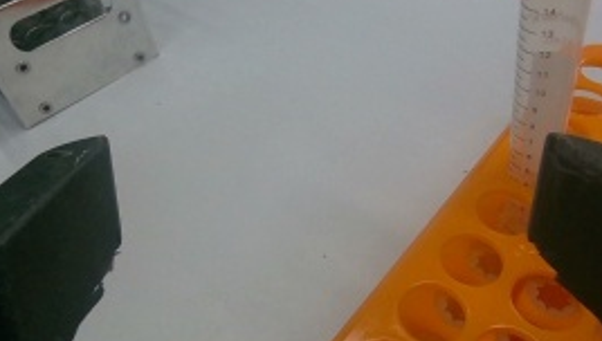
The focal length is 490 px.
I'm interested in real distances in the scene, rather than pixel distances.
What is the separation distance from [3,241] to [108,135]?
24.3cm

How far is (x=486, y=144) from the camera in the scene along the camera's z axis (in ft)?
0.811

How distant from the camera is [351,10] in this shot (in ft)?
1.166

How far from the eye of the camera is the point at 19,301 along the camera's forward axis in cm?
6.4

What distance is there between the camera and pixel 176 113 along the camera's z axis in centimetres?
29.7

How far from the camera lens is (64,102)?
30.9 cm

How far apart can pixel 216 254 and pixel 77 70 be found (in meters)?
0.169

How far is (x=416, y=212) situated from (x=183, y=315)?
0.112 m

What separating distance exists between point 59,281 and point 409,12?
1.053 ft

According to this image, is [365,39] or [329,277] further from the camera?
[365,39]

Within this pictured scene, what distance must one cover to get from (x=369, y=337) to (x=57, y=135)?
24.2 cm

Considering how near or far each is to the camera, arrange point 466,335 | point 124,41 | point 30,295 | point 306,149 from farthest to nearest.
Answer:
point 124,41 > point 306,149 > point 466,335 > point 30,295

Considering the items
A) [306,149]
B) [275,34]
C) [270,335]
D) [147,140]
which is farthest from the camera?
[275,34]

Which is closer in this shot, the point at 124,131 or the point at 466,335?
the point at 466,335

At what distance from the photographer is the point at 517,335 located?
0.132 meters

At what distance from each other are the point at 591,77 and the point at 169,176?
20.7 cm

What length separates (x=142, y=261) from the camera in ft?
0.732

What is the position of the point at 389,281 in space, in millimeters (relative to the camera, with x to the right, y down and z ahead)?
(26, 33, 147)

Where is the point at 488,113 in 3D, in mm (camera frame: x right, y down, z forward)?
(100, -31, 263)

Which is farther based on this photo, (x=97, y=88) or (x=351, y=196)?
(x=97, y=88)

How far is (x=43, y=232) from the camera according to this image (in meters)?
0.069

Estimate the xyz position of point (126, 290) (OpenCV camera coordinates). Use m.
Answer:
(-0.077, 0.053, 0.213)

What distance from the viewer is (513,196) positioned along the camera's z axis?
163 millimetres
